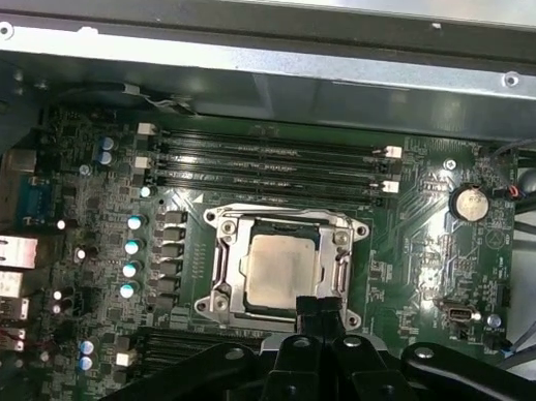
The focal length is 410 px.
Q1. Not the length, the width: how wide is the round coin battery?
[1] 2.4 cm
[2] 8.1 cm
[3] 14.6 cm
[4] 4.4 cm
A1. 1

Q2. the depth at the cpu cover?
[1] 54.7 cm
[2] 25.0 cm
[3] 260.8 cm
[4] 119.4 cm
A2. 2

